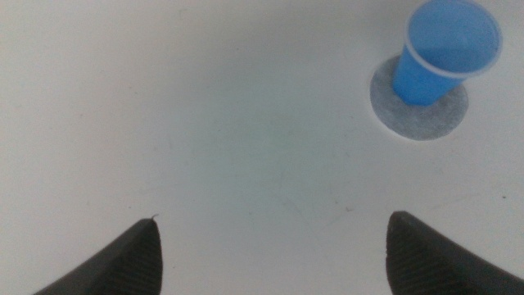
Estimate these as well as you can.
<question>Let me know the depth of the cup at pixel (443,50).
A. 303 mm B. 142 mm C. 208 mm</question>
<answer>A.</answer>
<question>Relative to the gripper, how far over to the left or right is the cup at pixel (443,50)?
A. 144 mm right B. 144 mm left</question>
<answer>A.</answer>
<question>Say whether I should move up or down, in my camera's view, to point at the cup at pixel (443,50).
A. down B. up</question>
<answer>B.</answer>
